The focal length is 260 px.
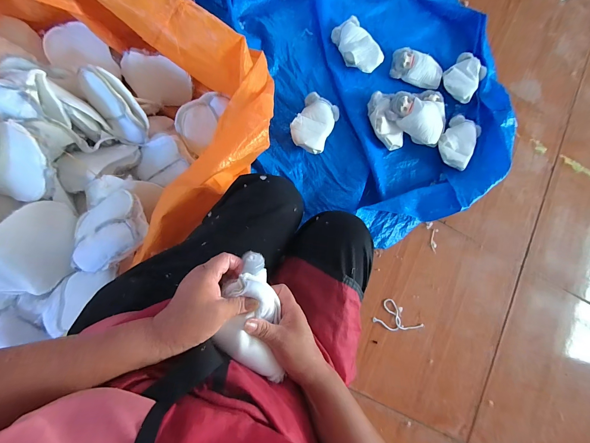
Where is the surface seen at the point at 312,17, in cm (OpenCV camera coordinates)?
(5.8, -69.1, 89.3)

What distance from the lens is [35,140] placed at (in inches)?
18.62

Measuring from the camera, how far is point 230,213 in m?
0.42

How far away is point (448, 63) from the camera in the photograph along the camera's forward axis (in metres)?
0.93

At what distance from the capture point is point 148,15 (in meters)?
0.55

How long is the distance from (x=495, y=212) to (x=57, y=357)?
113.2 centimetres

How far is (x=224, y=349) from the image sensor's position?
32.0 centimetres

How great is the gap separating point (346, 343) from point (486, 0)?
53.09 inches

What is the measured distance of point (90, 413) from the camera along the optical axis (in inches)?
7.64

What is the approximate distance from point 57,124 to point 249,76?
15.86 inches

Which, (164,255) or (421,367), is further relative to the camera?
(421,367)

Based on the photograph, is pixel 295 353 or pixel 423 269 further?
pixel 423 269

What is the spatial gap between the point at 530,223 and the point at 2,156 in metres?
1.44

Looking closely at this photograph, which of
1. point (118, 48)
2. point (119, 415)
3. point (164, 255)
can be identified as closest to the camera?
point (119, 415)

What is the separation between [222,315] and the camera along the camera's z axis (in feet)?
1.00

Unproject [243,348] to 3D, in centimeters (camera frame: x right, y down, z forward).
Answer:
(-6.3, 15.6, 32.5)

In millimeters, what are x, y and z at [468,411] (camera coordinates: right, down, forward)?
(530, 581, 806)

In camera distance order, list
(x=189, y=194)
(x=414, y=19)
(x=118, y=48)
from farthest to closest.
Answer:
(x=414, y=19) > (x=118, y=48) > (x=189, y=194)

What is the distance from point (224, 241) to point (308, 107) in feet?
1.92

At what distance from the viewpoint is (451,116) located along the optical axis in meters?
0.91

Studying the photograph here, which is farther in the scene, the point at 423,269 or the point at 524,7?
the point at 524,7

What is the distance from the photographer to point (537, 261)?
90.5 centimetres

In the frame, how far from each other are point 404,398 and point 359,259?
635 millimetres
